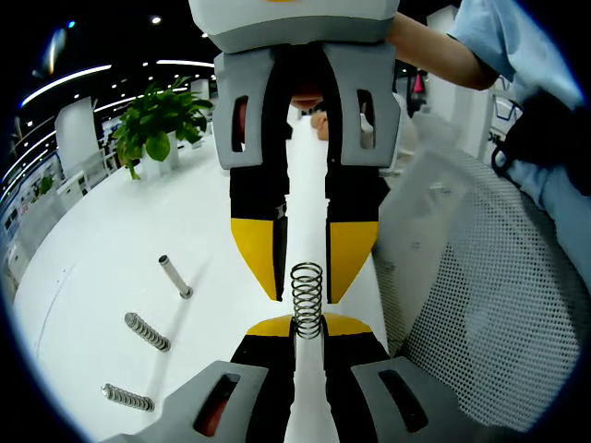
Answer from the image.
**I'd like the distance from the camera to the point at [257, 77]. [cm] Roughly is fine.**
Depth: 7 cm.

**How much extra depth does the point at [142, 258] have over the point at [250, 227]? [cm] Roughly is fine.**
The point at [142, 258] is farther by 14 cm.

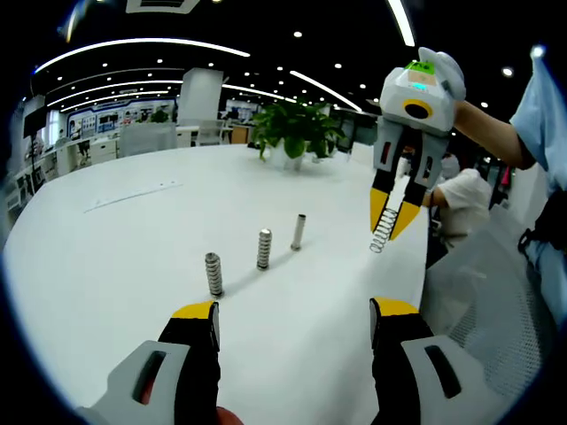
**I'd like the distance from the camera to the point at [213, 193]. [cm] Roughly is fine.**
Depth: 43 cm.

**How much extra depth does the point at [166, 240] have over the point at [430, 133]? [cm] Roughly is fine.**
The point at [166, 240] is farther by 10 cm.

